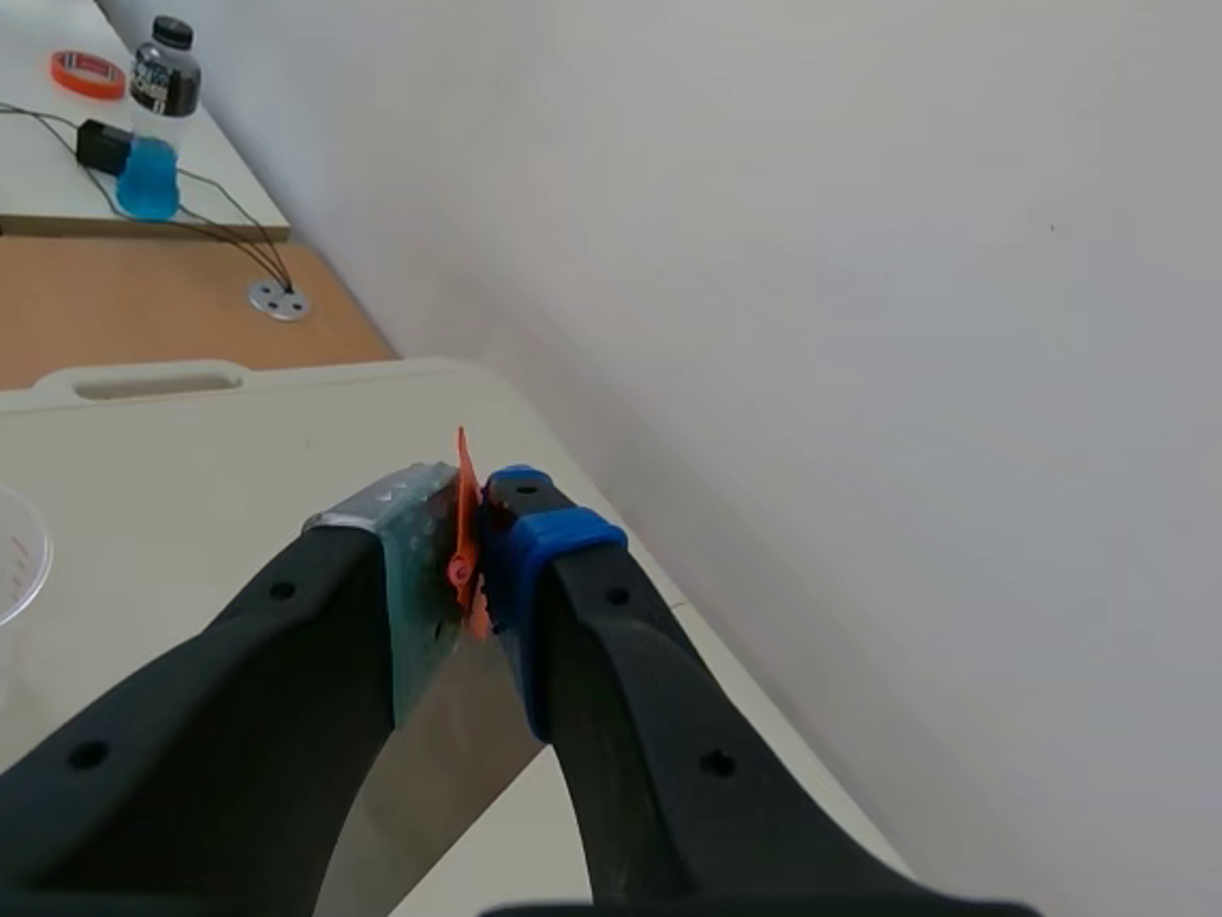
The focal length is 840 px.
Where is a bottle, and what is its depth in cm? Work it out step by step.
Position in the image: (165, 75)
Edges: (148, 219), (173, 18)
Apparent size = √((173 - 148)² + (219 - 18)²) = 203 px
Actual size ≈ 22.7 cm
Depth = focal length · actual size / apparent size = 840 · 22.7 / 203 = 93.9 cm
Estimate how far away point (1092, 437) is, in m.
0.524
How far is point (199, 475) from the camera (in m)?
0.483
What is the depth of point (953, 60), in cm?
53.8
